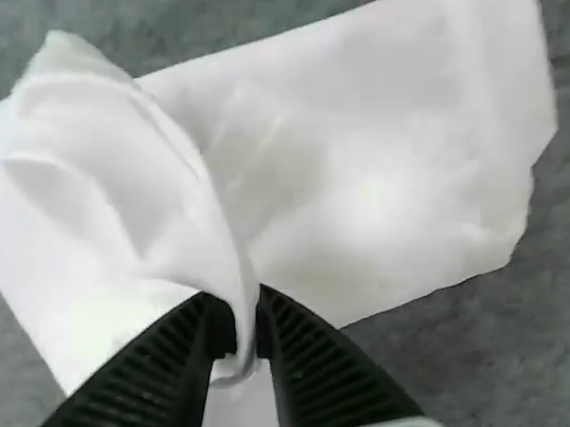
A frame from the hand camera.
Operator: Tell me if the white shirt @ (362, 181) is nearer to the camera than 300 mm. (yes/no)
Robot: yes
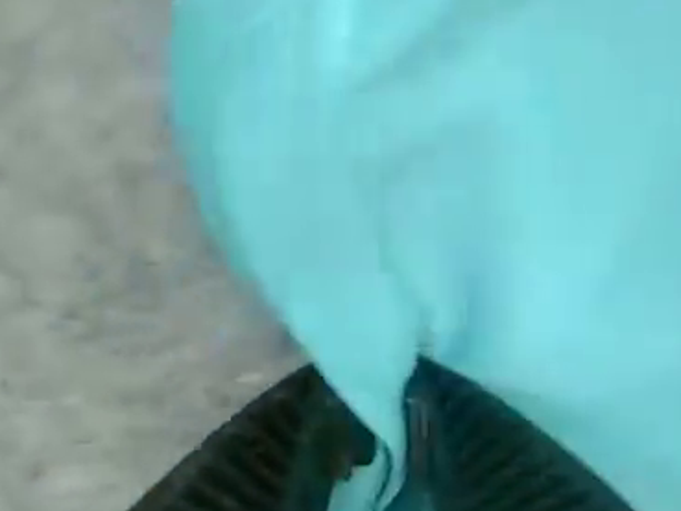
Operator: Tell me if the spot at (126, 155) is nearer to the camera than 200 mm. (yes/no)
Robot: yes
